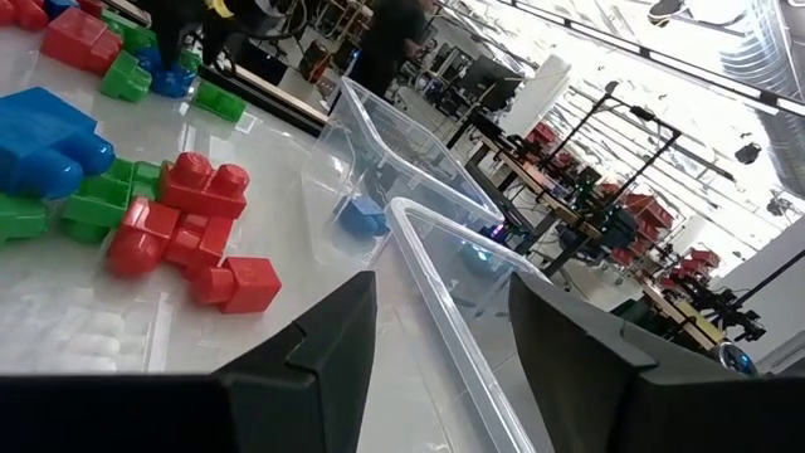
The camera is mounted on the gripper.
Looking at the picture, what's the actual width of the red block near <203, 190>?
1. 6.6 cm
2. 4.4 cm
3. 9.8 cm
2.

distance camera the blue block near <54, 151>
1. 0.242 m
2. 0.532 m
1.

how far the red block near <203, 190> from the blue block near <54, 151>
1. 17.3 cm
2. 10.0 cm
2.

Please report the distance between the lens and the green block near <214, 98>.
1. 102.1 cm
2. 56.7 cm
2.

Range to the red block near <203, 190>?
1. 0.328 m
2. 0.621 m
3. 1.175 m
1.

